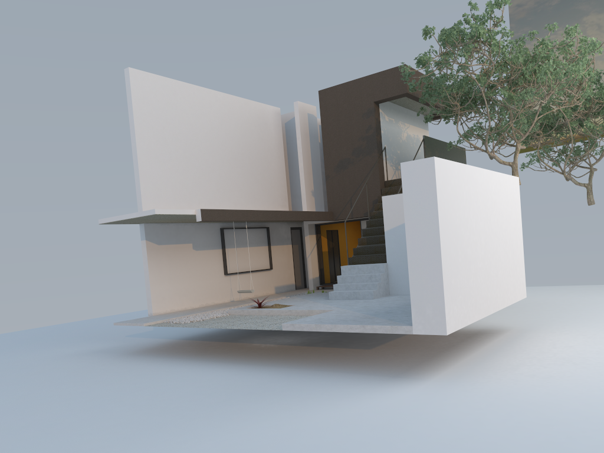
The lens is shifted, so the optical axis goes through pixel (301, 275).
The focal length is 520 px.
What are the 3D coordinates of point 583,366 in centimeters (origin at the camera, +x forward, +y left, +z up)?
(720, -389, -126)

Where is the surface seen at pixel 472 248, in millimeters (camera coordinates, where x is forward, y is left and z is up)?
(7859, -2577, 409)

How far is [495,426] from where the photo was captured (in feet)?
17.2

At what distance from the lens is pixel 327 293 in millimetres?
13765

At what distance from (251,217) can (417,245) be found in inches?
237

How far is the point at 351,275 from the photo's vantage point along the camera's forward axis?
12048mm

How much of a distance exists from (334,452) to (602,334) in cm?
664

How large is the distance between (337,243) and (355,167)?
3.45 meters

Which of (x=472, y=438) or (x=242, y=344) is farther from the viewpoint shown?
(x=242, y=344)

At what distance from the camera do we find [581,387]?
6.25 metres

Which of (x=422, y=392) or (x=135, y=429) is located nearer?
(x=135, y=429)

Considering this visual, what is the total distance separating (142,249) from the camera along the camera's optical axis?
12.3 m

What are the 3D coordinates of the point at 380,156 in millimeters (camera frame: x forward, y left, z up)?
(14233, -2152, 3256)

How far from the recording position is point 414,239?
707 cm

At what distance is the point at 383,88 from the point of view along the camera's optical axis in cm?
1383

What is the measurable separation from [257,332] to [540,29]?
19.1 metres

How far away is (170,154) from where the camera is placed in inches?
508

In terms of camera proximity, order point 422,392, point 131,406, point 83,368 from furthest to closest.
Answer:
1. point 83,368
2. point 131,406
3. point 422,392

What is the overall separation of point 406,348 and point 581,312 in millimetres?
5131

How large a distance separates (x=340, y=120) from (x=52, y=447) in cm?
1160

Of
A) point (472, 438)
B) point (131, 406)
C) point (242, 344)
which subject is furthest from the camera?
point (242, 344)

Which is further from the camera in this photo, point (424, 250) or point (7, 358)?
point (7, 358)

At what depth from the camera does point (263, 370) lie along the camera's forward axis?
28.4 feet
